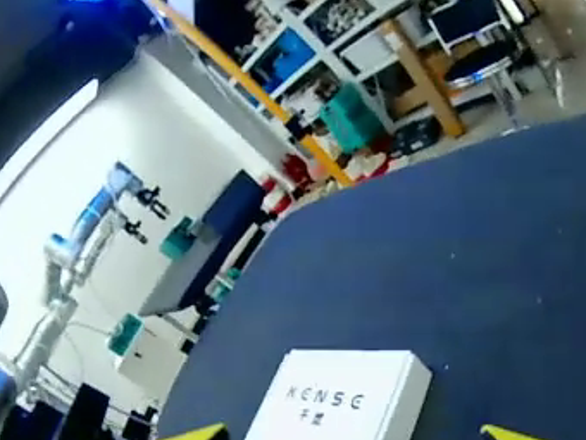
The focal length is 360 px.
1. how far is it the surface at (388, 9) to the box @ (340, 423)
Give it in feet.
roughly 8.6 feet
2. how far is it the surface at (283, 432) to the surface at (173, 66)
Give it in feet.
roughly 12.3 feet
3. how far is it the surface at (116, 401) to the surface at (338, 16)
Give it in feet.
roughly 12.0 feet
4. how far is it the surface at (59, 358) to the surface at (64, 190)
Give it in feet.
roughly 4.8 feet
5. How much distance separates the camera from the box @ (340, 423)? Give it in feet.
roughly 1.0 feet
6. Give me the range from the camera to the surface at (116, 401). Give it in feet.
roughly 8.7 feet
